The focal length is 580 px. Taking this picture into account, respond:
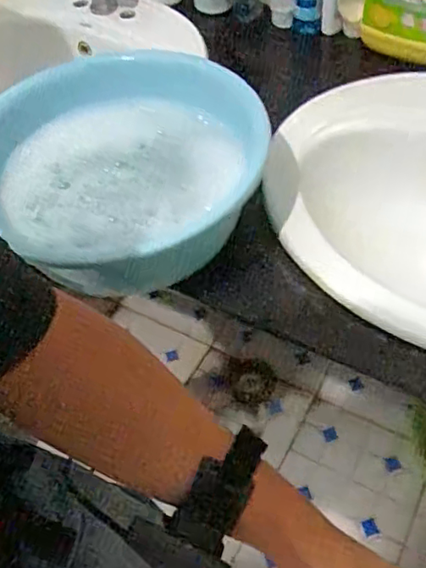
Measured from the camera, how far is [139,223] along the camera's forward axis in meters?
0.619

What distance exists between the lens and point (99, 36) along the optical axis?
38.82 inches

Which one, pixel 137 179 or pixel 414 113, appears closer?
pixel 137 179

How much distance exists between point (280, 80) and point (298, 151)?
12.18 inches

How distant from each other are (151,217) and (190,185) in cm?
6.3

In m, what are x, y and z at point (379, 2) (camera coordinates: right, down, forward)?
(0.242, -0.408, 0.806)

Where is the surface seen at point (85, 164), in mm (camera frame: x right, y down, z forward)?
(-151, -143, 689)

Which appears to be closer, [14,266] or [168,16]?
[14,266]

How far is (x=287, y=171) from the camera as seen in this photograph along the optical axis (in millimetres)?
776

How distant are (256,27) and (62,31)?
1.129ft

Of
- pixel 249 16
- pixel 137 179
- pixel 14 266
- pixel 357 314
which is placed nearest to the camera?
pixel 14 266

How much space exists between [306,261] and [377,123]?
260 millimetres

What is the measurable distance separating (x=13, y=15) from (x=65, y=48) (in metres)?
0.124

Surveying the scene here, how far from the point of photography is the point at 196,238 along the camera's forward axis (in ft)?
1.989

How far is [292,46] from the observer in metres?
0.955

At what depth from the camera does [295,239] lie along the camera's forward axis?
0.650 meters

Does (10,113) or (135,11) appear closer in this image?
(10,113)

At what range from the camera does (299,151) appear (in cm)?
76.9

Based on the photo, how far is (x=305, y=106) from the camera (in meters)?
0.773

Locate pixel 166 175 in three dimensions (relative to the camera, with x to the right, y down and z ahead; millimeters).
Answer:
(-54, -127, 671)

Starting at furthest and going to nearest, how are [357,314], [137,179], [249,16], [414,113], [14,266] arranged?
[249,16] > [414,113] > [137,179] > [357,314] > [14,266]

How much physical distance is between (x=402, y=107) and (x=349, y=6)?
0.205 meters

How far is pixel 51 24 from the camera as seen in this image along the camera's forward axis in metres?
1.021
